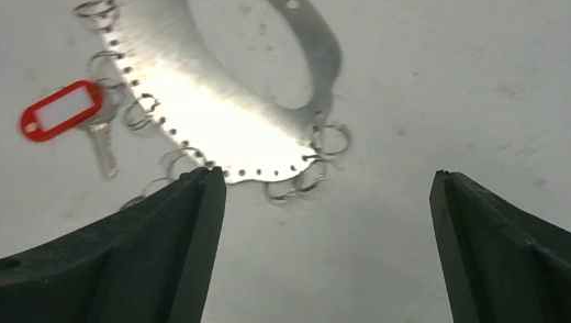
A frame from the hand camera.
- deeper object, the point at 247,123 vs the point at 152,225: point at 247,123
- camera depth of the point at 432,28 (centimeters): 29.6
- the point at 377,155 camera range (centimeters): 28.3
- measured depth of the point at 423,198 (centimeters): 27.9
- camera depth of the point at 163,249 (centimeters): 10.8
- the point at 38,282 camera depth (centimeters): 6.6
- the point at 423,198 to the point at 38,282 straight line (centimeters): 24.1
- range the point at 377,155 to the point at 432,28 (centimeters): 9.3
